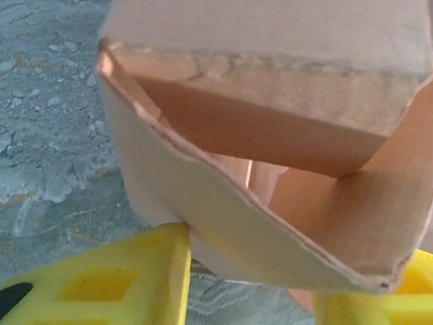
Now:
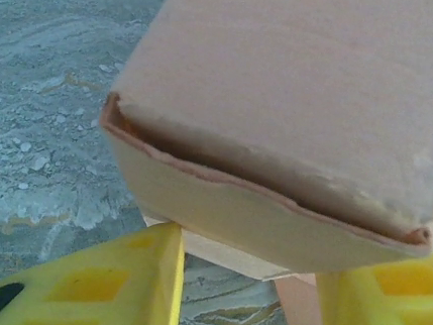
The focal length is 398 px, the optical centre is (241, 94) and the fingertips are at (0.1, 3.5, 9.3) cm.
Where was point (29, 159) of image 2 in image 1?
out of view
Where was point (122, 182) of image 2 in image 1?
[87, 153]
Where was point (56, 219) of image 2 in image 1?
[25, 196]
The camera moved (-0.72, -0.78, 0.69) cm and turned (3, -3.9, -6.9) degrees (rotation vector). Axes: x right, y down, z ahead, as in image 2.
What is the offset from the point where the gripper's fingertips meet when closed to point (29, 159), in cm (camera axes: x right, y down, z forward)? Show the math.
Same point in image 1: out of view, so can't triangulate
Depth by eye ≈ 13.5 cm
Right of the camera = (x - centre x) × depth / focal length = (29 - 241) × 13.5 / 398 = -7.2 cm
Down from the camera = (y - centre y) × depth / focal length = (159 - 94) × 13.5 / 398 = 2.2 cm
Offset = (right, down, depth) - fingertips = (-7.2, 2.2, 13.5) - (0.1, 3.5, 9.3) = (-7.3, -1.3, 4.2) cm
Would closing now pinch that exact spot? no
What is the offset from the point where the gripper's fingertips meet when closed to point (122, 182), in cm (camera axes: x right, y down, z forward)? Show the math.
Same point in image 1: (87, 153)
Lens distortion: small
Without the rotation = (87, 153) rotated by (-3, 3.9, 6.9) degrees = (109, 156)
Shift in y = 156 - 182 = -26 px
Pixels from centre = 156 - 94 = 62 px
Depth = (focal length × move down - pixels from centre × move ahead) / shift = (398 × (-0.78) - 62 × 0.69) / (-26) = (-310.44 - 42.78) / (-26) = -353.22 / (-26) = 13.6 cm
Right of the camera = (x - centre x) × depth / focal length = (122 - 241) × 13.6 / 398 = -4.1 cm
Down from the camera = (y - centre y) × depth / focal length = (182 - 94) × 13.6 / 398 = 3.0 cm
Offset = (right, down, depth) - fingertips = (-4.1, 3.0, 13.6) - (0.1, 3.5, 9.3) = (-4.2, -0.5, 4.3) cm
Would closing now pinch that exact spot? no
